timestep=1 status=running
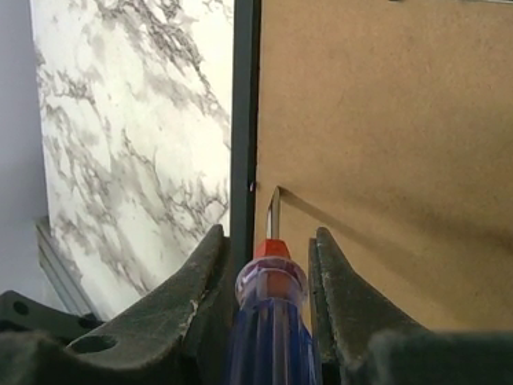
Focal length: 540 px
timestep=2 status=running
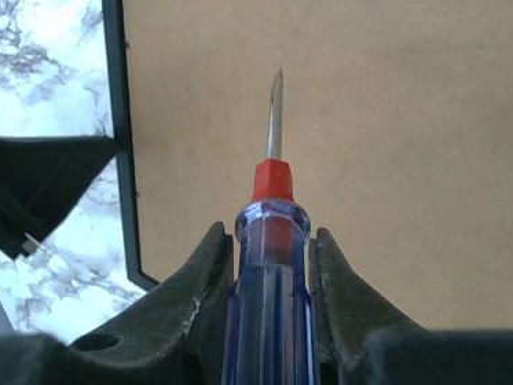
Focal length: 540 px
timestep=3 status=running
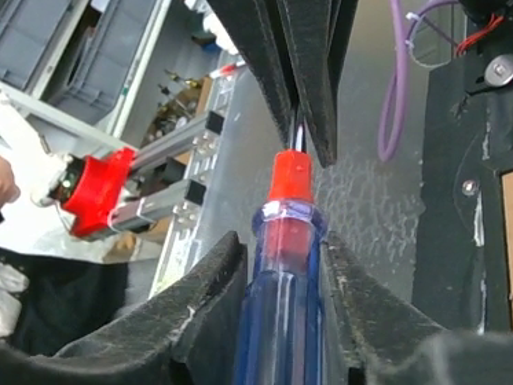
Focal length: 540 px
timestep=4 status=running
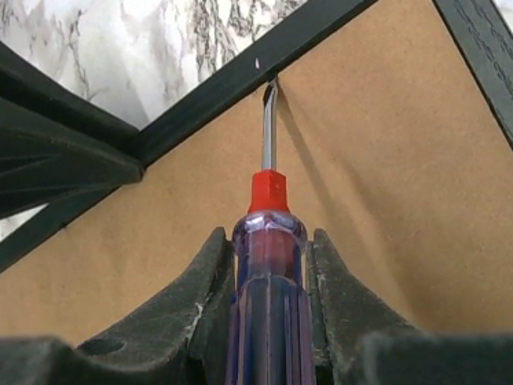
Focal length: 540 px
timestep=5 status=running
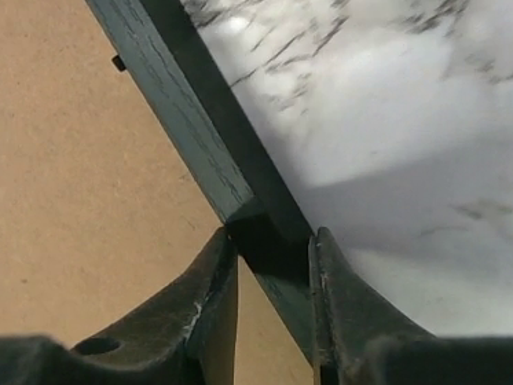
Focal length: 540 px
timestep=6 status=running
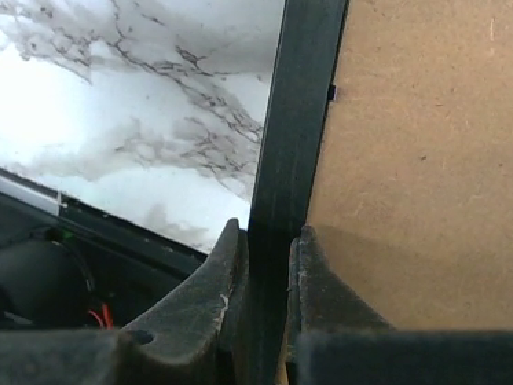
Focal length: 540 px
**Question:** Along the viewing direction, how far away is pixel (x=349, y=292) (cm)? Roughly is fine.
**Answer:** 10 centimeters

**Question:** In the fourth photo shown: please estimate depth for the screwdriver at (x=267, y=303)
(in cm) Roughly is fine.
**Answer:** 11 centimeters

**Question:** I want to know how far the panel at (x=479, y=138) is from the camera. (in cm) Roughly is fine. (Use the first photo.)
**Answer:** 15 centimeters

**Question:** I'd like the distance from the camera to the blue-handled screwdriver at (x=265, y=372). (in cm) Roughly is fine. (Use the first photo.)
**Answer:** 10 centimeters

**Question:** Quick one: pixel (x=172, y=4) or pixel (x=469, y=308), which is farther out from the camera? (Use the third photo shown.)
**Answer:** Pixel (x=172, y=4)

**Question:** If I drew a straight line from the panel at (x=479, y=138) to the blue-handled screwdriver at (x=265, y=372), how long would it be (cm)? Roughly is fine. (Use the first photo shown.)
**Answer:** 9 centimeters

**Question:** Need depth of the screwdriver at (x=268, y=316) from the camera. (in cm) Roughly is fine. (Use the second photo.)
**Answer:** 11 centimeters

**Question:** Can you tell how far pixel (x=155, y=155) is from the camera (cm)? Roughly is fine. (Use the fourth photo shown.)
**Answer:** 25 centimeters

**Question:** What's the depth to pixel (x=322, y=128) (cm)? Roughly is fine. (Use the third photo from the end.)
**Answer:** 20 centimeters

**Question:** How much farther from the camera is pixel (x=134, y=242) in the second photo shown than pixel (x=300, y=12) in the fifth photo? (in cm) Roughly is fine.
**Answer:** 31 centimeters

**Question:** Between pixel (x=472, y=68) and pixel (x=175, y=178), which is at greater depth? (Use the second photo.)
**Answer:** Pixel (x=175, y=178)

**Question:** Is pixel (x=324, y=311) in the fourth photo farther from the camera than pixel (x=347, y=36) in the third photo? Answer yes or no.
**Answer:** No

